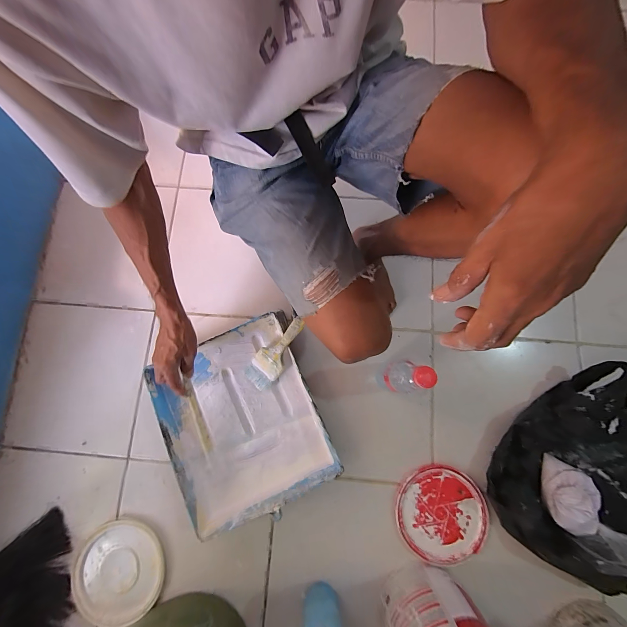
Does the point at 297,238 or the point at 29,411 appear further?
the point at 29,411

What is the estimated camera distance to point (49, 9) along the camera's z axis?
18.3 cm

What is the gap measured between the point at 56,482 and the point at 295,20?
2.876ft

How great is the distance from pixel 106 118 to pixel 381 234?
16.02 inches

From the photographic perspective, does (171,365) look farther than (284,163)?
Yes

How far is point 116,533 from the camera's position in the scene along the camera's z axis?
58.2 cm

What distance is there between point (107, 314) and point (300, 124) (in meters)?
0.60

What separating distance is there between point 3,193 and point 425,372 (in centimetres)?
91.0

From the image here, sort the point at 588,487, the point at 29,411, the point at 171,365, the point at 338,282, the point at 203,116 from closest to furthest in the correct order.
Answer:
1. the point at 203,116
2. the point at 338,282
3. the point at 171,365
4. the point at 588,487
5. the point at 29,411

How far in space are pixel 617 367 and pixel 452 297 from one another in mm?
564

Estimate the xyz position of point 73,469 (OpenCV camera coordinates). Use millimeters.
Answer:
(-509, 331, 606)

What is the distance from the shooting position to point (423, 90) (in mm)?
306

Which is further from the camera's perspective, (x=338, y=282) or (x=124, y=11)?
(x=338, y=282)

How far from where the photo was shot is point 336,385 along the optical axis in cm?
61.9

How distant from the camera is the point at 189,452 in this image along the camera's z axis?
57.1 centimetres

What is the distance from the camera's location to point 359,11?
0.24 meters

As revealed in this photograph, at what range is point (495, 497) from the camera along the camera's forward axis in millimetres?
536

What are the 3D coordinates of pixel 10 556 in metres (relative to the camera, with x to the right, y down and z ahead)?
(-0.568, 0.456, 0.535)

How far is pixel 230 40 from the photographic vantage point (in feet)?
0.72

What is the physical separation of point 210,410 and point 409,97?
60.8 cm

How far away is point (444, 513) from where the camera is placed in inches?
22.32

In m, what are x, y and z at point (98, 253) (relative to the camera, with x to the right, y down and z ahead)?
(-0.525, -0.146, 0.699)

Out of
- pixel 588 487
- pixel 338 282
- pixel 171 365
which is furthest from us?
pixel 588 487
